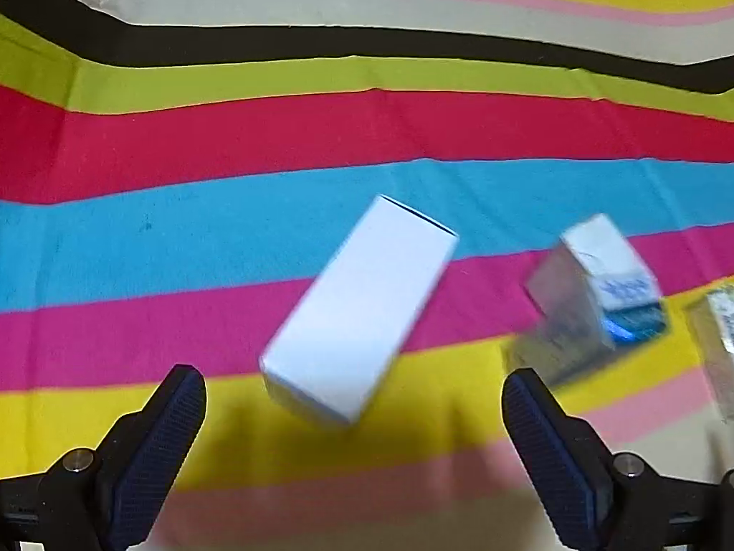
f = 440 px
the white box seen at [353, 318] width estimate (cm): 3.6
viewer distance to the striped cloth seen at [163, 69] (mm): 259
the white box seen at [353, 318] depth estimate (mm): 144
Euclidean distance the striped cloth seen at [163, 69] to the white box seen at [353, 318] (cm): 22.3
